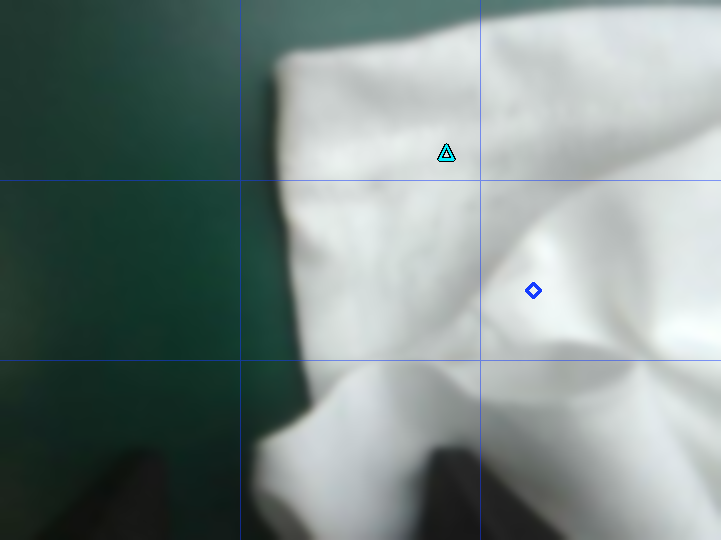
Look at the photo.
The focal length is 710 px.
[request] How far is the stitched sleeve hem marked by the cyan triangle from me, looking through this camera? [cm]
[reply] 11.6 centimetres
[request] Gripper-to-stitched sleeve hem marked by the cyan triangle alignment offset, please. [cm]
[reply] 2.3 centimetres right, 5.5 centimetres up
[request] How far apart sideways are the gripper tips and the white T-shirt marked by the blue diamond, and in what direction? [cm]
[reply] 3.9 centimetres right
